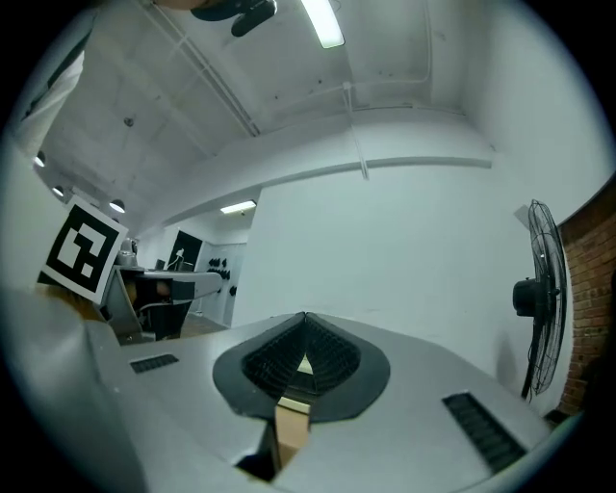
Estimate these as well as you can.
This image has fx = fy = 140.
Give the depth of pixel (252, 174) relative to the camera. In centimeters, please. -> 155.8 centimeters, roughly.
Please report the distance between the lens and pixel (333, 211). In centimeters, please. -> Roughly 104.2 centimeters from the viewpoint.
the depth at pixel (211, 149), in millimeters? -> Approximately 2394 millimeters.
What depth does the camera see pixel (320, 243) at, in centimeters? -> About 99.2 centimeters from the camera.
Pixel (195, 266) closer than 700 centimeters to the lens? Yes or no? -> yes
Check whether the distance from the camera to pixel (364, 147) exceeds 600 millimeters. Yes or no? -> yes
